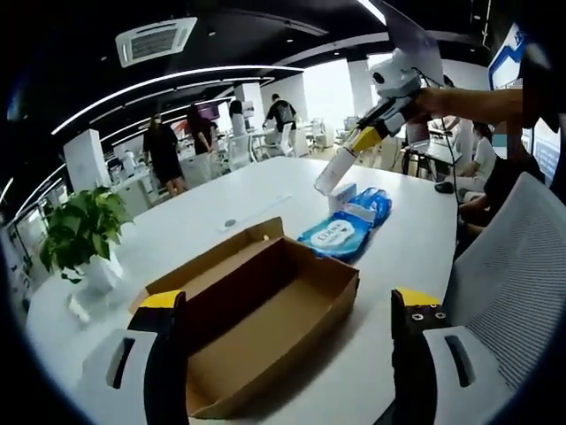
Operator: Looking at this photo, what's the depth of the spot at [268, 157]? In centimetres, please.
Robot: 334.2 cm
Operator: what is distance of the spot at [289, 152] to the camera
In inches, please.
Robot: 142.4 in
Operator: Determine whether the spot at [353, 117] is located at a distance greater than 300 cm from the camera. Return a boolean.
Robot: true
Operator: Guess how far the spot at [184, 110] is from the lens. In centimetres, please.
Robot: 518.0 cm
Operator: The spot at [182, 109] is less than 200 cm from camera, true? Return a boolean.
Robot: false
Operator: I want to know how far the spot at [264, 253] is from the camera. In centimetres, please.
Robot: 31.0 cm
